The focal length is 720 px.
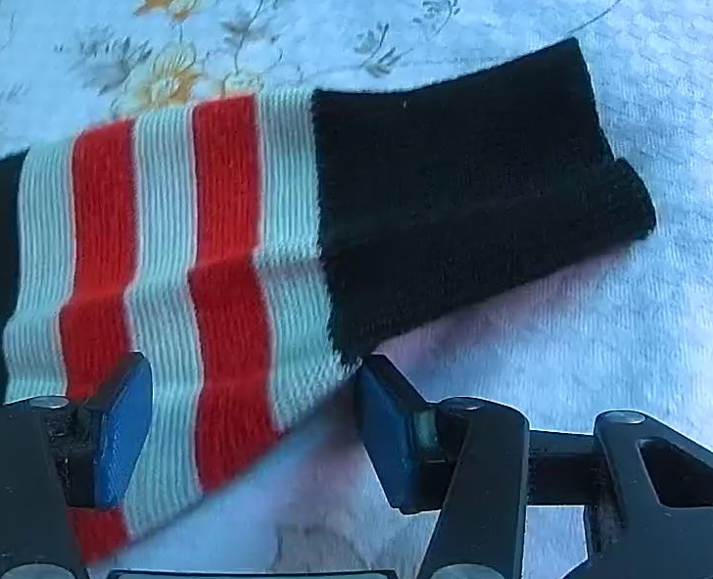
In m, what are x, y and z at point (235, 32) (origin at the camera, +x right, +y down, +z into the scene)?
(-0.040, -0.087, 0.235)

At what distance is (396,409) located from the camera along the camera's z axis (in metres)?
0.110

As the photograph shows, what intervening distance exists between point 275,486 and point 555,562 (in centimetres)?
6.2

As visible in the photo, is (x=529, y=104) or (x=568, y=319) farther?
(x=529, y=104)

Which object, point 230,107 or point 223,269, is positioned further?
point 230,107

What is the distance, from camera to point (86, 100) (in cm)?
23.2

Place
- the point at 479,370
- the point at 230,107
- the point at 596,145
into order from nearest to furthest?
1. the point at 479,370
2. the point at 596,145
3. the point at 230,107

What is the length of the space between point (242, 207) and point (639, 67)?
0.122 m

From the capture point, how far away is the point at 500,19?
21.6 centimetres

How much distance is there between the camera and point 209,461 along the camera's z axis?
15.9 centimetres

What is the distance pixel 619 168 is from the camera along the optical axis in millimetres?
171

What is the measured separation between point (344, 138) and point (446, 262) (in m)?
0.049

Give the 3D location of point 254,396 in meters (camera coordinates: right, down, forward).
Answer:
(-0.023, 0.024, 0.164)

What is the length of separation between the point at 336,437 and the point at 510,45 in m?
0.127

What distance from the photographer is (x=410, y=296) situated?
16.8 centimetres

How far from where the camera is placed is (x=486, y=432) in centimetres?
9.2

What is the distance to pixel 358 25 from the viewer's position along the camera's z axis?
0.226 meters

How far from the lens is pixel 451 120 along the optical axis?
7.55 inches

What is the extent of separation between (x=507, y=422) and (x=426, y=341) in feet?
0.240

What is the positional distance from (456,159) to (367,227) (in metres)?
0.030

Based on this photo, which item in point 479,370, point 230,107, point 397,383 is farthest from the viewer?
point 230,107

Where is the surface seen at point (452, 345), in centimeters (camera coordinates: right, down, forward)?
(2.2, 1.3, 16.6)

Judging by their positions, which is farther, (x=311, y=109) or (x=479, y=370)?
(x=311, y=109)
